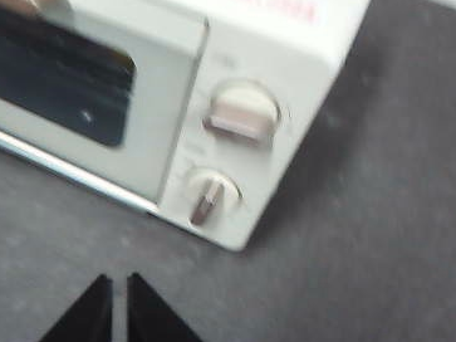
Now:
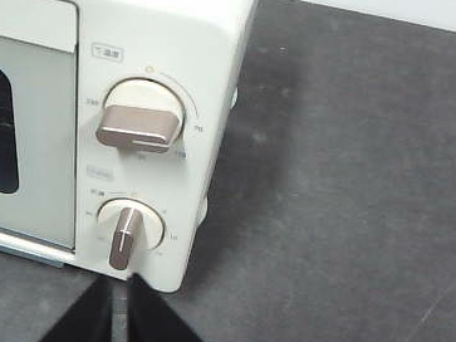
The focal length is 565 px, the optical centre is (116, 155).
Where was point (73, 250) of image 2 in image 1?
[157, 203]
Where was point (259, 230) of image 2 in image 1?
[317, 206]
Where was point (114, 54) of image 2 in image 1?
[230, 64]
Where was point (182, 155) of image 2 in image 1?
[269, 149]
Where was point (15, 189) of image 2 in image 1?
[118, 145]
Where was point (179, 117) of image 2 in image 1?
[274, 122]
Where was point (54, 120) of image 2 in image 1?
[166, 102]
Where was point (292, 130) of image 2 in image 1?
[364, 115]
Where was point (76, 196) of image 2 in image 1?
[170, 162]
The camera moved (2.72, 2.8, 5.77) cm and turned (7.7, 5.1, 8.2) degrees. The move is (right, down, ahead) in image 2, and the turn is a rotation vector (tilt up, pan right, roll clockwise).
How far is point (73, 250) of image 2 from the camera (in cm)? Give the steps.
In image 1: (157, 203)
Lens distortion: small
Corrected for the turn = (157, 203) rotated by (-7.7, -5.1, -8.2) degrees = (119, 277)
Shift in x = 119 - 73 = 46 px
Pixels from centre = 119 - 116 = 3 px
Depth = (focal length * move right - pixels from centre * move ahead) / shift = (565 * 2.72 - 3 * 5.77) / 46 = (1536.8 - 17.31) / 46 = 1519.49 / 46 = 33.0 cm
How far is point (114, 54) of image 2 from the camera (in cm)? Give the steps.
In image 1: (230, 64)
Lens distortion: small
Corrected for the turn = (230, 64) rotated by (-7.7, -5.1, -8.2) degrees = (169, 130)
Shift in y = 130 - 54 = 76 px
Pixels from centre = 130 - 155 = -25 px
Depth = (focal length * move down - pixels from centre * move ahead) / shift = (565 * 2.8 - (-25) * 5.77) / 76 = (1582 - (-144.25)) / 76 = 1726.25 / 76 = 22.7 cm
